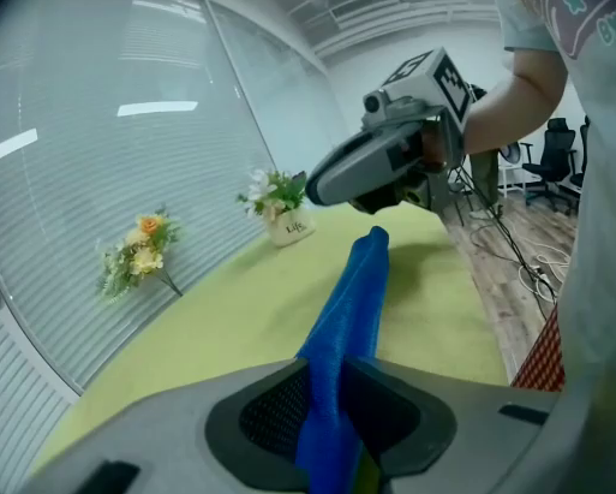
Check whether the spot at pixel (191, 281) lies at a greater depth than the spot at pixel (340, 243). yep
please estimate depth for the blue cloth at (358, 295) 5.2 inches
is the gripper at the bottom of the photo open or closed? closed on something
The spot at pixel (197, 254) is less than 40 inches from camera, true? yep
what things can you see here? blue cloth, flowers, a white pot, a green tabletop, two grippers, a person's arm, office chairs, cables
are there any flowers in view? yes, there are some flowers over by the glass wall.
